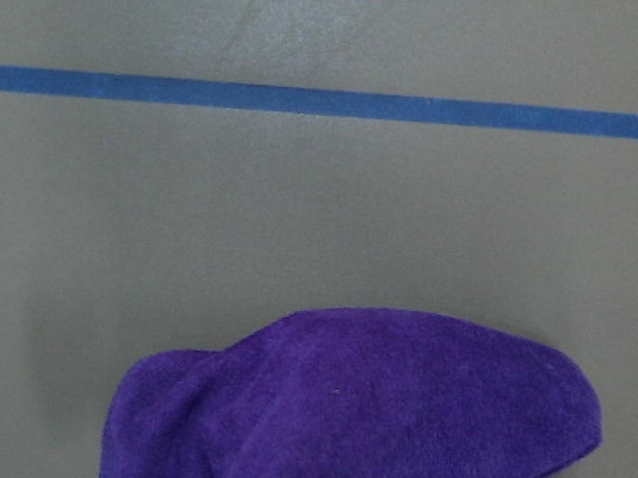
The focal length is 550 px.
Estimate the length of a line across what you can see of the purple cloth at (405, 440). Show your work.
Real size ≈ 17.2 cm
Edge pixels: (104, 440), (599, 440)
Size in pixels = 599 - 104 = 495 px
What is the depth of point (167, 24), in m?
0.216
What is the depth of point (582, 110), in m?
0.222
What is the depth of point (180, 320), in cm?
21.2
